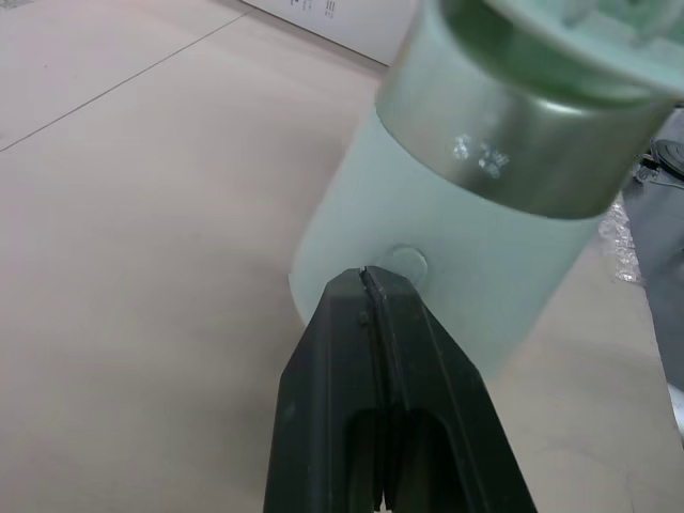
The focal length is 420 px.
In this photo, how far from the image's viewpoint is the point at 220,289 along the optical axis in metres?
0.187

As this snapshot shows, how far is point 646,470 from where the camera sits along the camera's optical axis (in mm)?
174

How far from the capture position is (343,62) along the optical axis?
0.384 metres

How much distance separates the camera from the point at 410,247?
0.332 ft

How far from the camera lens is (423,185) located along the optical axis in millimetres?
98

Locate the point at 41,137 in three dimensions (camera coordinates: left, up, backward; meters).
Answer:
(0.172, 0.066, -0.234)

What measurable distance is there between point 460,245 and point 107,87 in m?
0.285

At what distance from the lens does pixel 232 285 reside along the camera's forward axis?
190 mm

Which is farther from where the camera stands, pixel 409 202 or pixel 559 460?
pixel 559 460

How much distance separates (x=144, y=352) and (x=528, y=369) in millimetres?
169

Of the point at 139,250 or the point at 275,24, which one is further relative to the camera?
the point at 275,24

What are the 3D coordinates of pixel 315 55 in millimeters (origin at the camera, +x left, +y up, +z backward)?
(26, 182, -382)

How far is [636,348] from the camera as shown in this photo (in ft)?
0.735

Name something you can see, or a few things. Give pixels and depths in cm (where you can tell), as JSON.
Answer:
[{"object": "dull metallic collar", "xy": [502, 139]}, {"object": "small round button", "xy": [408, 260], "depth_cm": 10.1}]

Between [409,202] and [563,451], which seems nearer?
[409,202]

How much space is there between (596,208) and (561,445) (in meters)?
0.120

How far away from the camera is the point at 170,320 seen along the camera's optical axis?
0.561 feet
